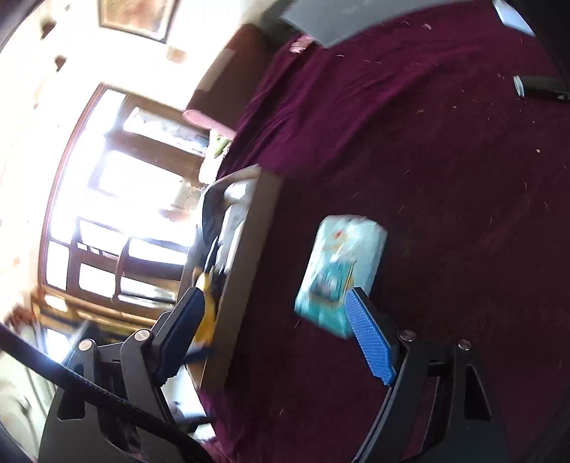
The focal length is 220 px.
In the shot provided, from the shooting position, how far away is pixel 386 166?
0.480 ft

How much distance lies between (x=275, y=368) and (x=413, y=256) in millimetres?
155

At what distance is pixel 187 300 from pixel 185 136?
3.39 meters

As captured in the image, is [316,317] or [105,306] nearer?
[316,317]

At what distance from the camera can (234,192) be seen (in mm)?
291

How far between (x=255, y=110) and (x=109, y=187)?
9.824 ft

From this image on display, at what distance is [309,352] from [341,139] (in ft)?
0.64

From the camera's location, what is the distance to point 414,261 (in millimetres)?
113

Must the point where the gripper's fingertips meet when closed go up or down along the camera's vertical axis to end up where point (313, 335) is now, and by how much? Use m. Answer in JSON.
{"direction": "down", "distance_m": 0.044}

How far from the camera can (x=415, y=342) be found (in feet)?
0.21

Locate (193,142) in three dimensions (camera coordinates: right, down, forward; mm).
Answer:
(-1206, -1374, 2946)

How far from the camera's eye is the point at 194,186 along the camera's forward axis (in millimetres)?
3057

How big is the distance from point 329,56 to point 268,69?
308 mm

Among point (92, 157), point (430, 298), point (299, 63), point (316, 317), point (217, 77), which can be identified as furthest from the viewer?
point (92, 157)

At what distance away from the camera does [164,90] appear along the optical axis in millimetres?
2293

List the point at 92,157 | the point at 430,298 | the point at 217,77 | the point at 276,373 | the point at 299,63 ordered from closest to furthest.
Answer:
the point at 430,298 → the point at 276,373 → the point at 299,63 → the point at 217,77 → the point at 92,157

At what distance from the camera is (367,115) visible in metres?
0.17

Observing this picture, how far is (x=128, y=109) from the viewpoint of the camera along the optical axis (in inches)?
88.93

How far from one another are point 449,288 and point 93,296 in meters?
3.18

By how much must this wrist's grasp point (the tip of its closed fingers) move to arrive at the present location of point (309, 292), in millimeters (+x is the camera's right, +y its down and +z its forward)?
(24, 6, 22)

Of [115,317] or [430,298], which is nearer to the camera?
[430,298]

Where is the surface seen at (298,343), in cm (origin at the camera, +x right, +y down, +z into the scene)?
(2.1, 9.3, 16.8)

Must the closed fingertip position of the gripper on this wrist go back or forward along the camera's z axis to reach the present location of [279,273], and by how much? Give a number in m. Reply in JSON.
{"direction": "forward", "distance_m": 0.090}

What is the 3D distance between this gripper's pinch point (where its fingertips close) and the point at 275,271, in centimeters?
9.6

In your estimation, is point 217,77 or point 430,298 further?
point 217,77

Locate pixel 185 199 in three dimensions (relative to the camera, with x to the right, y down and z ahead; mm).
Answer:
(-1300, -499, 3022)

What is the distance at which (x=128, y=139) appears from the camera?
2.37 m
